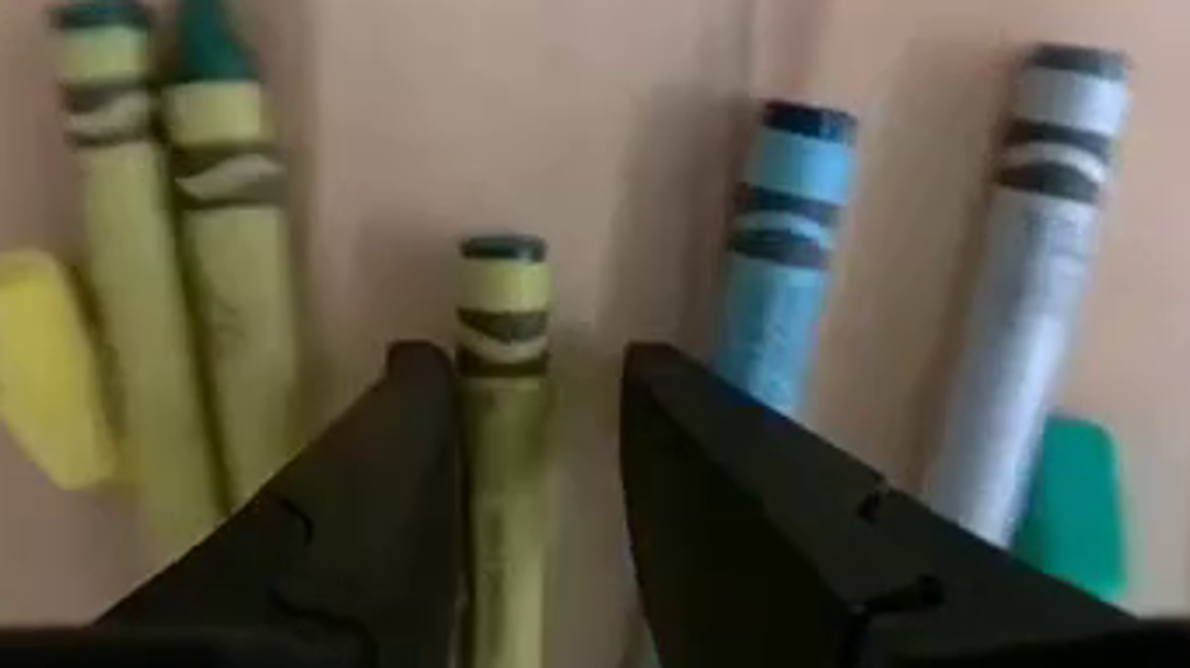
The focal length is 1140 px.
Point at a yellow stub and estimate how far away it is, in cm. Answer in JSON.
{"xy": [19, 313], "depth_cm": 10.4}
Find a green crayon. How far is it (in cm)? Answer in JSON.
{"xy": [211, 103], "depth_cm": 10.4}
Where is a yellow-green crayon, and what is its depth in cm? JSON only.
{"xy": [103, 26], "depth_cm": 10.3}
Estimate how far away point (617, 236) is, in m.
0.108
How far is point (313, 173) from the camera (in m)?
0.109
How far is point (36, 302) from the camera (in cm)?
10.4
